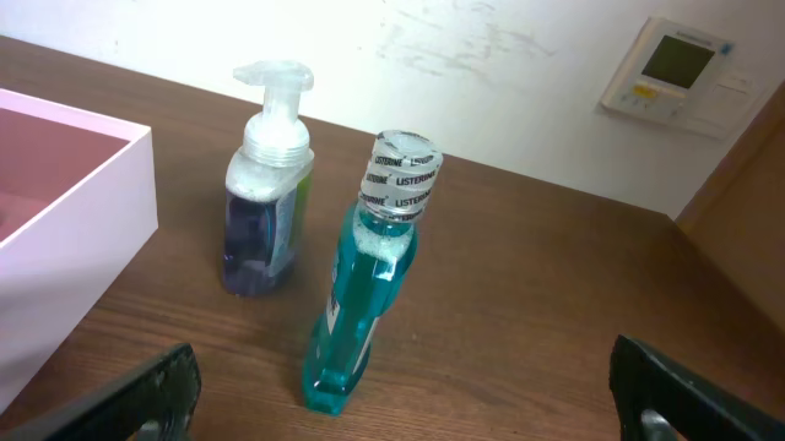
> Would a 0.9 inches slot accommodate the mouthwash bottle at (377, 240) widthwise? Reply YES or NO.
NO
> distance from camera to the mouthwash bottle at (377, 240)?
17.9 centimeters
